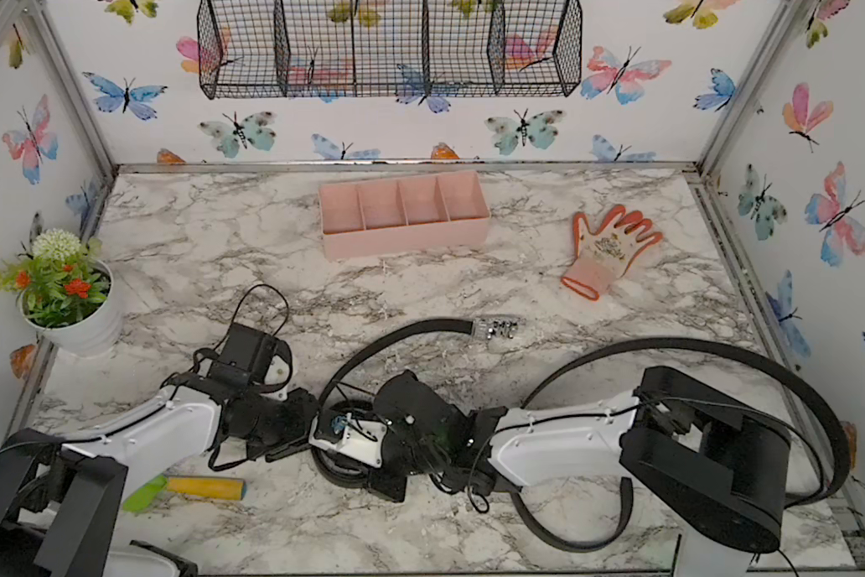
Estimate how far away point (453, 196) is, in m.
1.181
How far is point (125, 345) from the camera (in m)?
0.991
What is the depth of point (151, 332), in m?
1.007
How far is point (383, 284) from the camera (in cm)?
106.2
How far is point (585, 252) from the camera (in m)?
1.092
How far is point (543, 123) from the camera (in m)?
1.216
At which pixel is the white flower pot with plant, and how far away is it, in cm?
(63, 282), 87.0 cm
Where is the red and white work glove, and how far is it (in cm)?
(602, 255), 108.9 cm
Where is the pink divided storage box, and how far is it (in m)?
(412, 211), 1.165 m
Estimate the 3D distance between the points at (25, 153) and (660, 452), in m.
0.993
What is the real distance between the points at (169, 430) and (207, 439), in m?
0.075
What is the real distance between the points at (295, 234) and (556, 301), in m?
0.465
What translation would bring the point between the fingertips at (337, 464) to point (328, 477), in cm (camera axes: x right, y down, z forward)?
-1.0, 1.4, -1.1
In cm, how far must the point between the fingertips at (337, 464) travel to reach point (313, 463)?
3.8
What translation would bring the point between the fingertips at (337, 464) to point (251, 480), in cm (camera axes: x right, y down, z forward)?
-11.8, 2.7, 1.0
